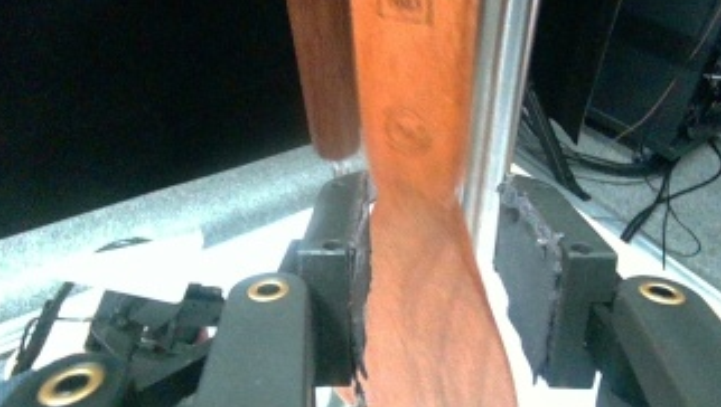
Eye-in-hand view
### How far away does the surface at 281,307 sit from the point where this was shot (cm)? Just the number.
6.7

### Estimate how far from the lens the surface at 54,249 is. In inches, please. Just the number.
52.1

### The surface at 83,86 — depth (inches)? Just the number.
44.0

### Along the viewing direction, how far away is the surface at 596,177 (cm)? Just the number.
157.8

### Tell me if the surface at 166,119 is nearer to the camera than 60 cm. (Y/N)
N

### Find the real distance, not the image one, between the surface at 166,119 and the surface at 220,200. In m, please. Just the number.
0.271

